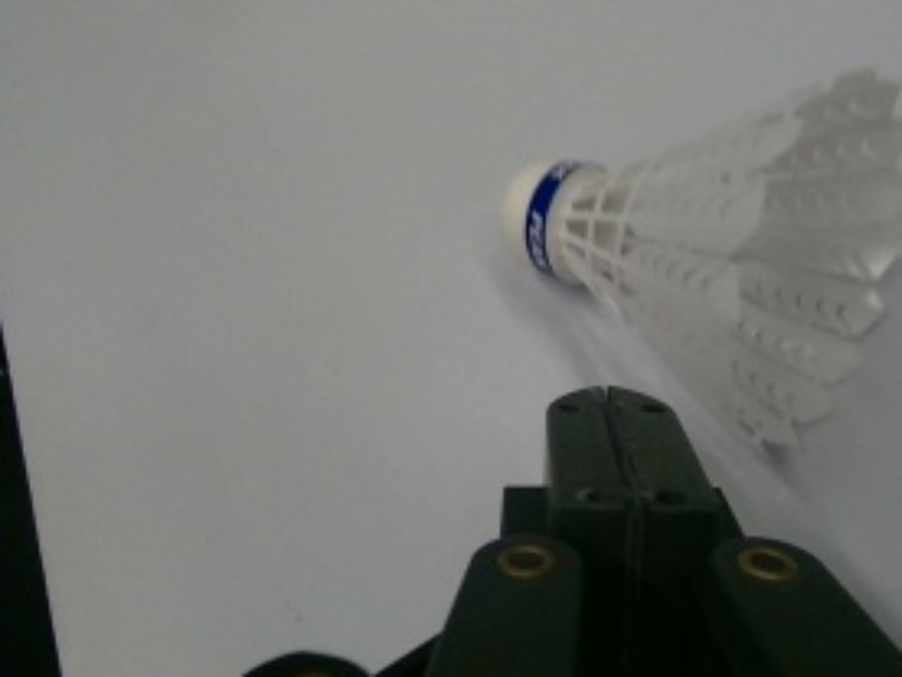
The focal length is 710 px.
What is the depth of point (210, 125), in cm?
22.4
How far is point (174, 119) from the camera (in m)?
0.23
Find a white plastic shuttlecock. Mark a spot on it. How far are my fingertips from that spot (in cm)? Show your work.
Where the fingertips would meet: pixel (587, 433), depth ≈ 11.2 cm
White plastic shuttlecock: pixel (733, 240), depth ≈ 11.1 cm
Forward = object depth - fingertip depth = 11.1 - 11.2 = -0.1 cm
Right of the fingertips ≈ 2.3 cm
Down from the fingertips ≈ -3.0 cm
Straight-line distance = √(forward² + right² + down²) = √((-0.1)² + 2.3² + (-3.0)²) = 3.8 cm
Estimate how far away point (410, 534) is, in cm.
14.9
